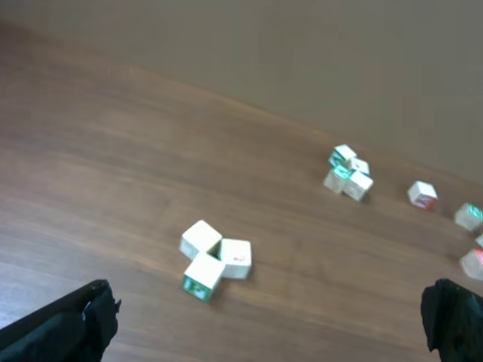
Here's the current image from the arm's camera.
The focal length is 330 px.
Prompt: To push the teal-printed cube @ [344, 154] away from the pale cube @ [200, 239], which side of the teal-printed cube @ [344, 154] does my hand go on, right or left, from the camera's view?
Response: Left.

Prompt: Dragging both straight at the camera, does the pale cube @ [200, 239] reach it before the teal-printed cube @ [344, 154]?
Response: Yes.

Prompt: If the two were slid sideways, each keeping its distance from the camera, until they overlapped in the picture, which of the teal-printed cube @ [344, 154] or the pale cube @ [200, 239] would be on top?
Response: The pale cube.

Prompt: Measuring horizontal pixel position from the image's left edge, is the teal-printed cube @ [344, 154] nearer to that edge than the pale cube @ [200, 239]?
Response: No.

